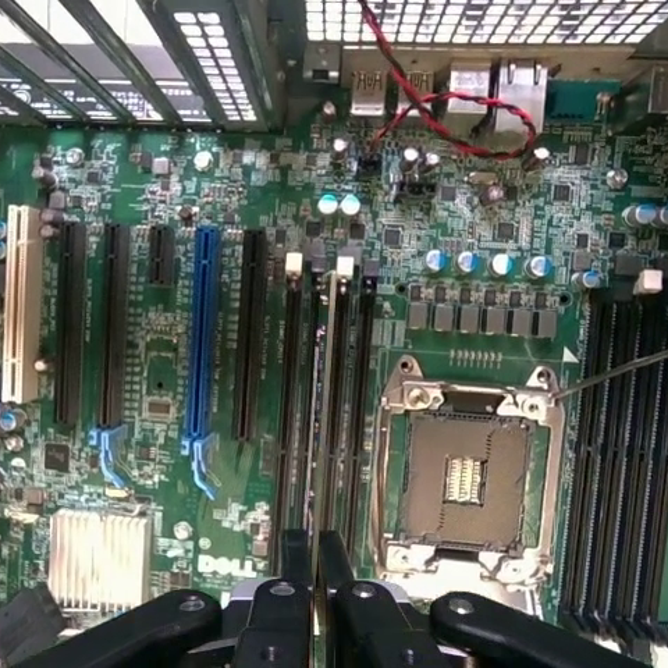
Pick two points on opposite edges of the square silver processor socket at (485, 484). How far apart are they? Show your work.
Real size ≈ 7.7 cm
Endpoints: (372, 475), (556, 490)
Size in pixels = √((556 − 372)² + (490 − 475)²) = 185 px
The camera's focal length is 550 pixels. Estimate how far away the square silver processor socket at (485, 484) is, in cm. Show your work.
Depth = focal length × real size / size in pixels = 550 × 7.7 / 185 = 22.9 cm
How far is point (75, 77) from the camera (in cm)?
19.0
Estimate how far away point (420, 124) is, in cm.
22.6
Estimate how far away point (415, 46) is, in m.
0.192
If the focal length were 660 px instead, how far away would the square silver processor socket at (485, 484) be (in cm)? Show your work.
Depth = focal length × real size / size in pixels = 660 × 7.7 / 185 = 27.5 cm
